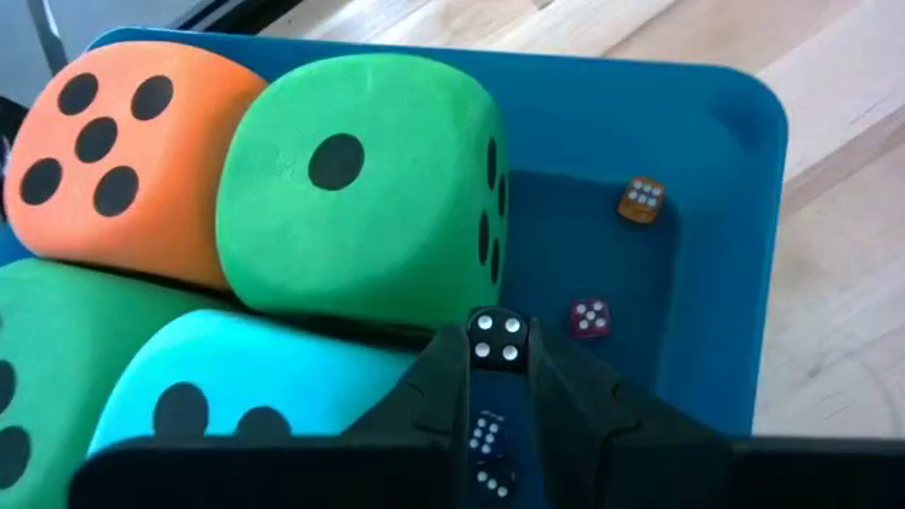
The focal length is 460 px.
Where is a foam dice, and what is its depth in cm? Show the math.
Location: (130, 122)
Endpoints: (109, 266), (153, 43)
Span in the image = sqrt((153 - 109)^2 + (266 - 43)^2) = 227 px
True span ≈ 7.8 cm
Distance from the camera = focal length * true span / span in the image = 460 * 7.8 / 227 = 15.8 cm
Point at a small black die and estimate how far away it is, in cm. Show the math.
Location: (498, 327)
Endpoints: (497, 307), (497, 369)
Span in the image = 369 - 307 = 62 px
True span ≈ 1.3 cm
Distance from the camera = focal length * true span / span in the image = 460 * 1.3 / 62 = 9.6 cm
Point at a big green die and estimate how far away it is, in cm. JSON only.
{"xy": [82, 316], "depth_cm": 13.6}
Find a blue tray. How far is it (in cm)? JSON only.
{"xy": [611, 120], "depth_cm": 15.7}
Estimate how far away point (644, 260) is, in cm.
18.3
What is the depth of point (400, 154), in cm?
12.5
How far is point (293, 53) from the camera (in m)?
0.16
